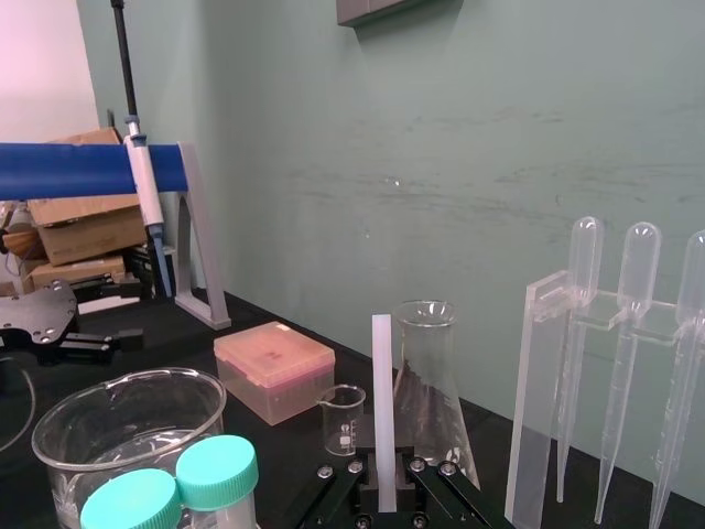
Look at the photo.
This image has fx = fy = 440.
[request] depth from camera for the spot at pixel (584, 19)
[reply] 21.2 in
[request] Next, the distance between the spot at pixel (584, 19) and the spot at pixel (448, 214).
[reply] 12.9 in
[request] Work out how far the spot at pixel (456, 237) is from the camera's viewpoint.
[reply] 29.3 in
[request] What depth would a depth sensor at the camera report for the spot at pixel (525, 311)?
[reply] 8.4 in
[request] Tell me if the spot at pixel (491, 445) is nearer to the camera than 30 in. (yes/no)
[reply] yes
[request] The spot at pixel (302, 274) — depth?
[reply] 44.2 in
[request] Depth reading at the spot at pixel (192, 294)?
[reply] 29.8 in
